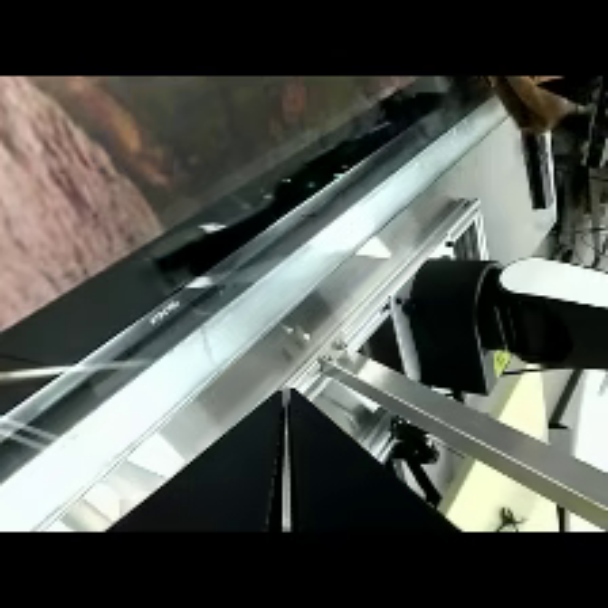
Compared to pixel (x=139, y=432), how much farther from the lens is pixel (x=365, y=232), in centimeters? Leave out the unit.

20.0

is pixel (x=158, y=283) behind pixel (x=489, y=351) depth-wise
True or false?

False

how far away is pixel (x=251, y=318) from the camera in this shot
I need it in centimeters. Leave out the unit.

50.5

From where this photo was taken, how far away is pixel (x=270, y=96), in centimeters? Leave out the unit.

52.0

